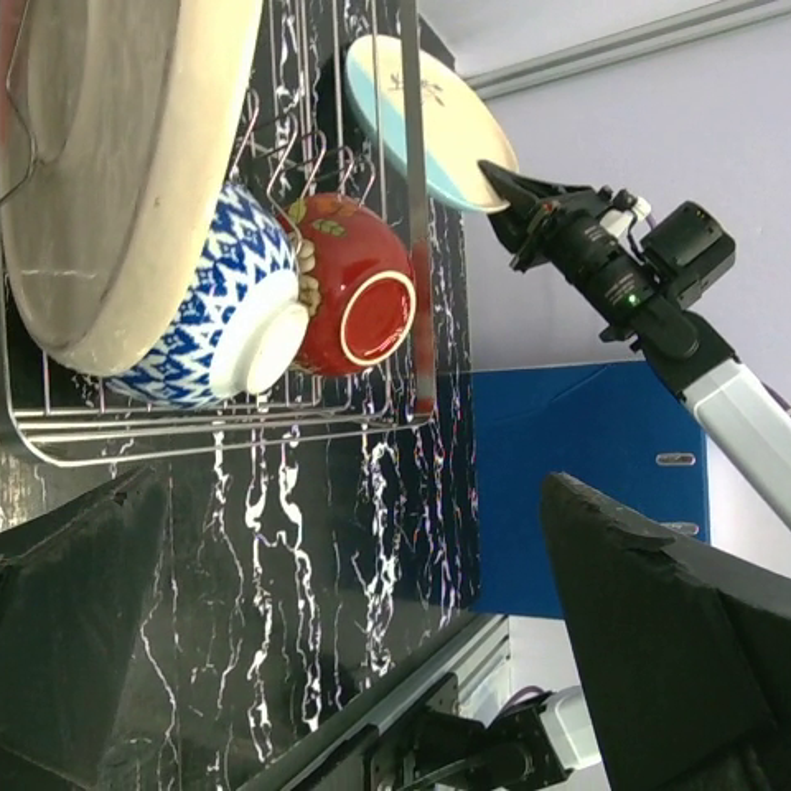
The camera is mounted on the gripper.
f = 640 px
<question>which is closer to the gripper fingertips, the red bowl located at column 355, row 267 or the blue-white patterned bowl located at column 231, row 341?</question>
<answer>The blue-white patterned bowl</answer>
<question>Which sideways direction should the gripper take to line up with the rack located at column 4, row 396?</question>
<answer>Left</answer>
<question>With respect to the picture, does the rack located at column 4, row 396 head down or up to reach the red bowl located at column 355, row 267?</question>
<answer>Up</answer>
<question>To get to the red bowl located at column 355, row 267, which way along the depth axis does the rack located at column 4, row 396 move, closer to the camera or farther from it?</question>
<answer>Farther</answer>
